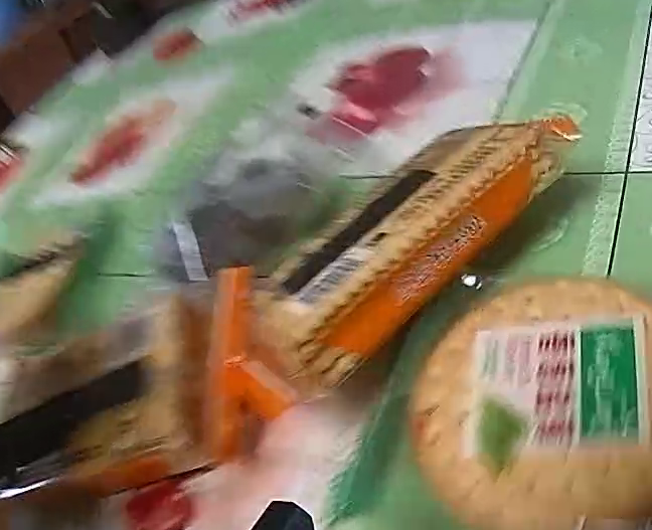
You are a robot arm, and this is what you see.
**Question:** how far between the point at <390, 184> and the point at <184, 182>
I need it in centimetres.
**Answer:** Roughly 16.1 centimetres

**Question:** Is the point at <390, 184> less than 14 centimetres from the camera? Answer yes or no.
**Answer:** No

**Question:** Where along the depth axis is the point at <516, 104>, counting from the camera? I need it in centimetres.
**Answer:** Roughly 25.6 centimetres

